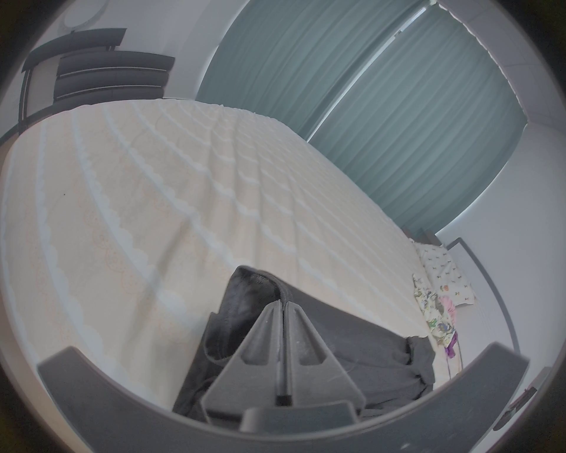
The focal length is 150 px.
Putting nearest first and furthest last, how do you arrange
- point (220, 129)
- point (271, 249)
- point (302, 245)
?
point (271, 249), point (302, 245), point (220, 129)

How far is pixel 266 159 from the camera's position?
0.406 meters

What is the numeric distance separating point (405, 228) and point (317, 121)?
149.2 cm

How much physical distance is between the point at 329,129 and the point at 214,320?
5.276ft

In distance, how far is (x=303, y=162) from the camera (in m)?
0.608

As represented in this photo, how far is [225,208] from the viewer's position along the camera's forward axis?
20.8 centimetres

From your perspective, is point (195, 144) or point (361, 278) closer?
point (195, 144)

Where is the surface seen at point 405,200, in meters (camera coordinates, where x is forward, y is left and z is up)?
(1.350, -1.310, 0.277)

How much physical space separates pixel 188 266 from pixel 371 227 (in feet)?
2.194

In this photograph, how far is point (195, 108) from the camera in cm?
38.8

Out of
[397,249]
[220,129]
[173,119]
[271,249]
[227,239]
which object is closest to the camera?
[227,239]

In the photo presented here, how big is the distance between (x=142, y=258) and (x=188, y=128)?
34.1 centimetres

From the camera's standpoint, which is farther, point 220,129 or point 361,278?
point 220,129

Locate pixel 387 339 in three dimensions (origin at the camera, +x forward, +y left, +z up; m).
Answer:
(0.212, -0.199, -0.213)

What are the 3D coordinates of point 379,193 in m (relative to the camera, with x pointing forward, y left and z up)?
(1.411, -1.015, 0.350)

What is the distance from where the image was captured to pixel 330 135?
1.294 meters

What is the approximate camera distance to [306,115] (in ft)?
4.146

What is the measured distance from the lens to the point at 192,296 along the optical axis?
12.0 cm

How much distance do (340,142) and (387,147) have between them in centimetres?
45.2

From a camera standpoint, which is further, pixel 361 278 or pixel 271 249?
pixel 361 278

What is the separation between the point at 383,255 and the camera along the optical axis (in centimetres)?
48.4

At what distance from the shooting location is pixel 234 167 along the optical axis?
0.919 feet

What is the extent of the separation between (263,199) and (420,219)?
6.445ft
